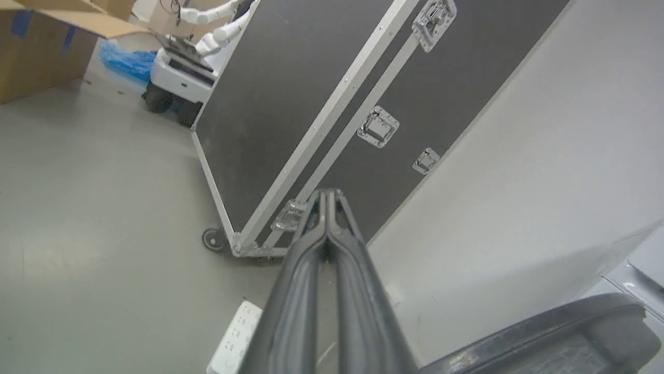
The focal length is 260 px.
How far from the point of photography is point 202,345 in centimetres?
68.2

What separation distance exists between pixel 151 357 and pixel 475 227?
110.6 cm

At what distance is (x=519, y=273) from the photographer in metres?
0.854

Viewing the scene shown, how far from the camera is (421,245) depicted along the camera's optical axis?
1.116 m

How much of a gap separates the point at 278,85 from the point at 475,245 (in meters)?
0.946

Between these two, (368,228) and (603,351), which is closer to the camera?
(603,351)

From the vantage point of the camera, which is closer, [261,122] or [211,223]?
[261,122]

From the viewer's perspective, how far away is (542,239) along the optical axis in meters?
0.828

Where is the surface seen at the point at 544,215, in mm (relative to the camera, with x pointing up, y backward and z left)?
(-117, -841, -737)

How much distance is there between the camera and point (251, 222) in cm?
78.8

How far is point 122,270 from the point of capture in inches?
28.64

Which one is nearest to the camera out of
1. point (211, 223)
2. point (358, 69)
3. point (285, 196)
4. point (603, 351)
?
point (603, 351)

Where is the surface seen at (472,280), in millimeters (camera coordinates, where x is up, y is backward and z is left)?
(-379, -949, -545)

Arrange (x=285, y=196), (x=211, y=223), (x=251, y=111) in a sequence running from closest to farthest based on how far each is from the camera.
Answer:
(x=285, y=196) → (x=251, y=111) → (x=211, y=223)

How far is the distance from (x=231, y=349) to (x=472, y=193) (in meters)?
1.003

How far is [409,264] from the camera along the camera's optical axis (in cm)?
113.8

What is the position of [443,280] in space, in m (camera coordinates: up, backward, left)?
(-0.406, -1.021, -0.462)

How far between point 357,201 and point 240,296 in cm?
54.1

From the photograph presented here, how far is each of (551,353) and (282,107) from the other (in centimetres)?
81.6

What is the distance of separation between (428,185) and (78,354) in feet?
4.058

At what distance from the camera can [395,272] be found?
46.20 inches

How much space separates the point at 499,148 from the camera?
98.4 cm

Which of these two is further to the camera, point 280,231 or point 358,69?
point 280,231
